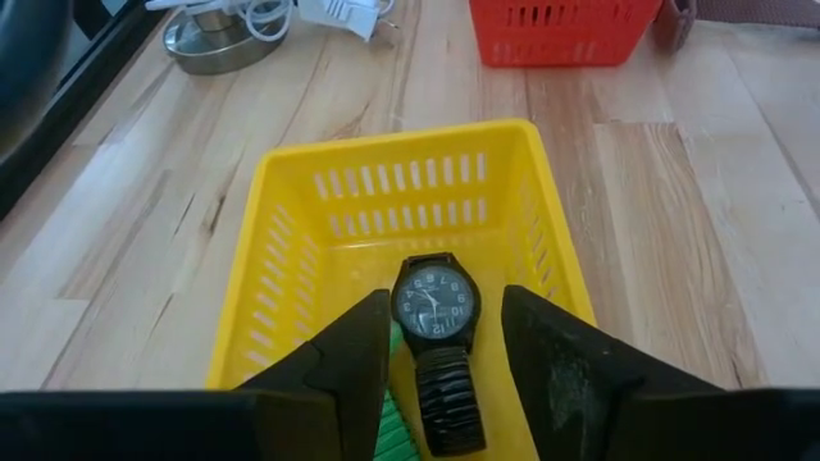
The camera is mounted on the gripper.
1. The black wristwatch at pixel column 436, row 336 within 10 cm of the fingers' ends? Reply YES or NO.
YES.
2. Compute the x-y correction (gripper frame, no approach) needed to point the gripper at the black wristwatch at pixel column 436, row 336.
Left: 0.1 cm, down: 3.6 cm.
